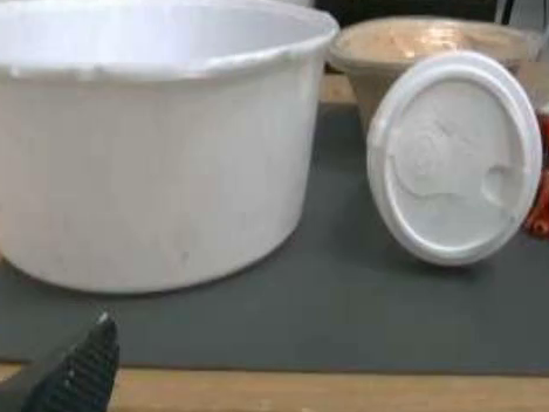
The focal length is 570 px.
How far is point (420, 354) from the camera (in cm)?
26.8
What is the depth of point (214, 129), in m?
0.270
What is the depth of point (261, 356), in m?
0.266
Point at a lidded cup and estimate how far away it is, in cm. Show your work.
Location: (452, 158)
Opposite edges: (368, 181), (539, 138)
Size in pixels = sqrt((539 - 368)^2 + (181 - 138)^2) = 176 px
Real size: about 9.2 cm
Distance from the camera = focal length * real size / size in pixels = 570 * 9.2 / 176 = 29.8 cm
